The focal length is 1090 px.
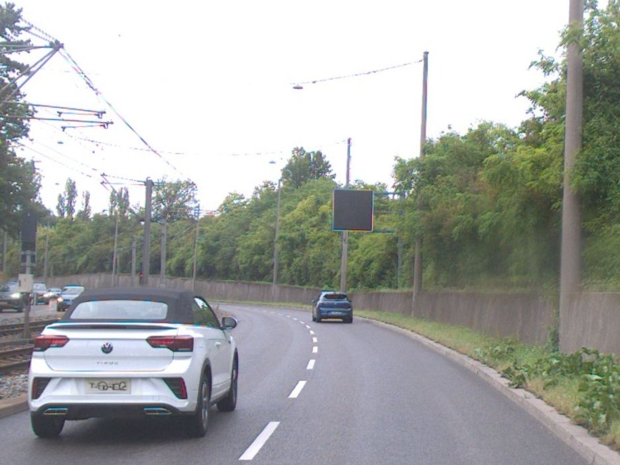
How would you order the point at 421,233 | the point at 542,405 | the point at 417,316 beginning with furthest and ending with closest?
the point at 421,233 > the point at 417,316 > the point at 542,405

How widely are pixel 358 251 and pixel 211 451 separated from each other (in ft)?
213

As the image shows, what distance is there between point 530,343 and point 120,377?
14.1m

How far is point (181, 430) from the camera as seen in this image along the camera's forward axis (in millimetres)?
10717

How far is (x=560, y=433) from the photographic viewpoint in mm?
11668

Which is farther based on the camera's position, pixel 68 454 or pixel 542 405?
pixel 542 405

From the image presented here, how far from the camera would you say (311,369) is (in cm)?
2128

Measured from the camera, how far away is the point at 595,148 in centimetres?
2052

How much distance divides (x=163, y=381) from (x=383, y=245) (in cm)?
5824

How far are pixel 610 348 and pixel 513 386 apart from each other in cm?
161

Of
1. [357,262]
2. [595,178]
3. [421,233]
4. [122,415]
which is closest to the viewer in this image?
[122,415]

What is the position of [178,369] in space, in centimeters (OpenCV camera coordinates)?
(-123, 123, 1053)

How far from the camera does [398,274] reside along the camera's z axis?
6760 centimetres

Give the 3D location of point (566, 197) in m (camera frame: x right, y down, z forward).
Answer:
(4.91, -0.64, 20.65)

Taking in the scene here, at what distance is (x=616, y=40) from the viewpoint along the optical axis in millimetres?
19595

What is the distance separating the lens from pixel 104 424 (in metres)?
10.6

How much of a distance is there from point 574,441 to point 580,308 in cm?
836

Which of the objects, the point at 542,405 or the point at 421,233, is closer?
the point at 542,405

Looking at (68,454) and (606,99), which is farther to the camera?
(606,99)

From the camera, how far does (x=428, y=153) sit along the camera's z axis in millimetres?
48623

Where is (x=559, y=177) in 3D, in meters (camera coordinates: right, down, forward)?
(5.22, -1.12, 22.64)

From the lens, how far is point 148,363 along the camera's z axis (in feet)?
34.3

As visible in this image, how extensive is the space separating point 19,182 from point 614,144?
2689 inches
